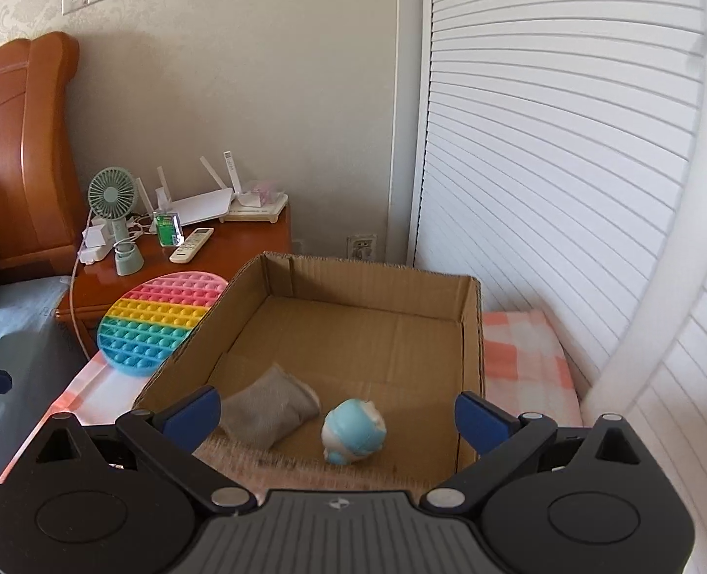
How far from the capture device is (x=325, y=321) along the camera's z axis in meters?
0.416

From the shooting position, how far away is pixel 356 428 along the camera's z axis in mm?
241

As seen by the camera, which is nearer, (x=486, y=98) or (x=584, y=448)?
(x=584, y=448)

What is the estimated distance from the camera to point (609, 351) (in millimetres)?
323

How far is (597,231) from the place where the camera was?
1.100ft

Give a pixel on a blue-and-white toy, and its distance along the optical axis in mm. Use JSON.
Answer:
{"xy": [354, 429], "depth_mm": 241}

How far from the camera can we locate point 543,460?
0.074m

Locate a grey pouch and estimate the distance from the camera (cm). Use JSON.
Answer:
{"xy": [268, 405], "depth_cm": 28.5}

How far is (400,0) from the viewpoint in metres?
0.672

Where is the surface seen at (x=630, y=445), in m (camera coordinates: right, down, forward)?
(0.068, 0.037, 0.063)

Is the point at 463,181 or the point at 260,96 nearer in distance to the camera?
the point at 463,181

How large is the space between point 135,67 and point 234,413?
859 mm

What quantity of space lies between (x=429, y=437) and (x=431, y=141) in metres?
0.708

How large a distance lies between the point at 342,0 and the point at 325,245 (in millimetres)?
675

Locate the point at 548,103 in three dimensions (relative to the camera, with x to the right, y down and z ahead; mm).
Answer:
(250, -238, 378)

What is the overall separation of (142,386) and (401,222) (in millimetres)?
811

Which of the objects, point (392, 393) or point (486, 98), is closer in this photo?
point (392, 393)

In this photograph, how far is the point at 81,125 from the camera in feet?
2.237

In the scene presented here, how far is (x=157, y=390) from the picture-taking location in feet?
0.833
